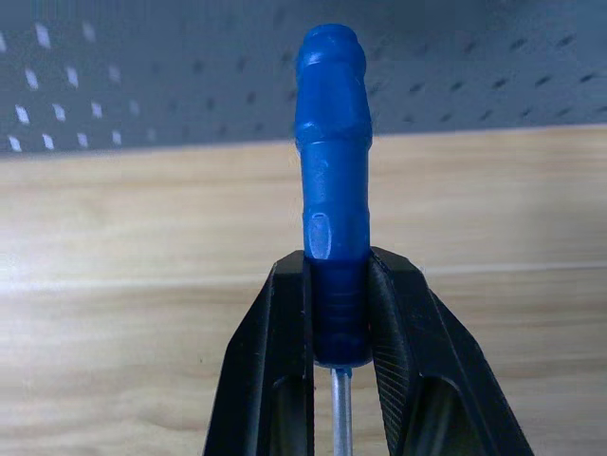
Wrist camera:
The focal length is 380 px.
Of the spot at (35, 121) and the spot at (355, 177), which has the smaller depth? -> spot at (355, 177)
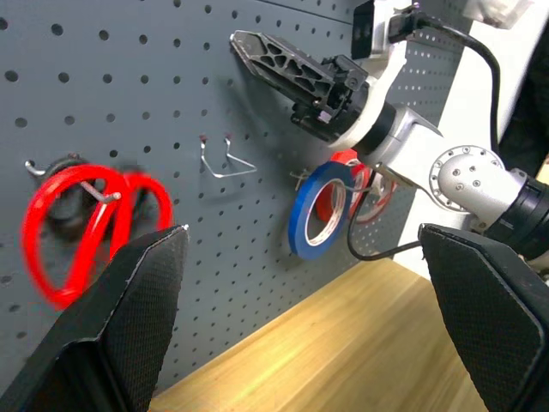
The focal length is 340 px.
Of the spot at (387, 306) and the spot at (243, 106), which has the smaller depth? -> spot at (243, 106)
